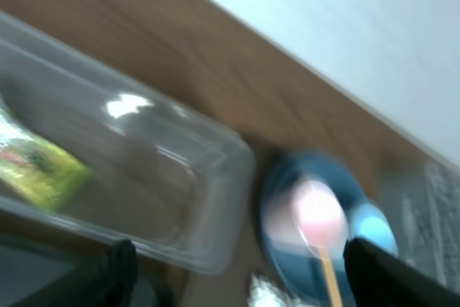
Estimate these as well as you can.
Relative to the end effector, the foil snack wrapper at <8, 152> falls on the left.
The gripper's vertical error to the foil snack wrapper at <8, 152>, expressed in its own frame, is 0.037 metres down.
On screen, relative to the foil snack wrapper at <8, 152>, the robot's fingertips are lower.
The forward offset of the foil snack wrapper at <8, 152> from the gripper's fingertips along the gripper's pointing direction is 0.155 metres.
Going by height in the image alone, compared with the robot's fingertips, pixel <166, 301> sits lower.
